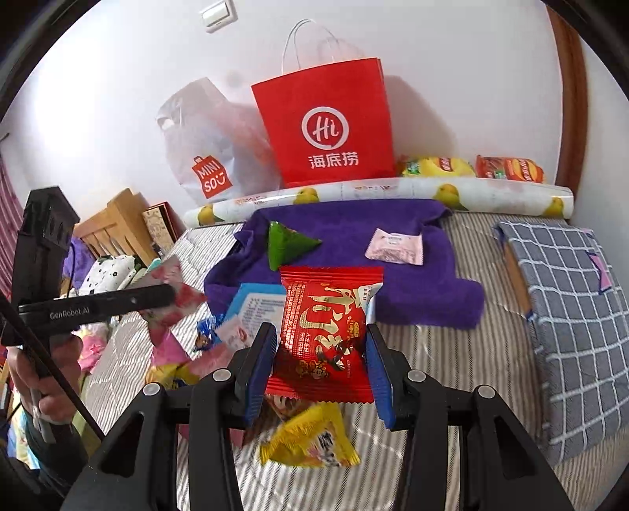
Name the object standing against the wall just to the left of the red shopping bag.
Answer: A white plastic bag
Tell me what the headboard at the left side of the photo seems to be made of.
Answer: Wood
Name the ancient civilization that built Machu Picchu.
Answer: The Inca
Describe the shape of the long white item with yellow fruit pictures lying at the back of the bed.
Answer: It is a long, narrow cylinder, like a roll.
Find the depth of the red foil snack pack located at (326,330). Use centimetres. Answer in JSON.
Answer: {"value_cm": 10.6}
